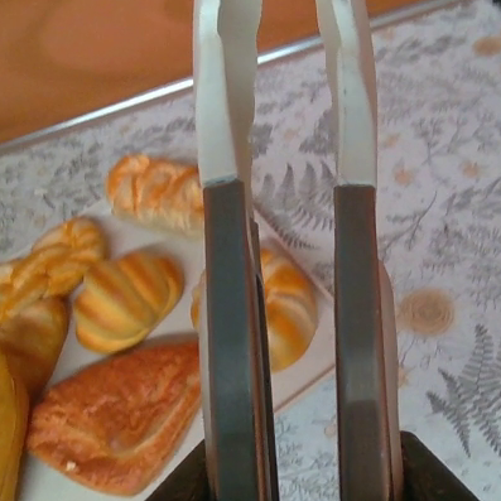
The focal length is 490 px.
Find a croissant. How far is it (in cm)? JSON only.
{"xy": [157, 193], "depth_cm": 40.4}
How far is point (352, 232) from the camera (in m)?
0.08
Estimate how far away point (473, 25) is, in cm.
50.5
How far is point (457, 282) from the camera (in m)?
0.38
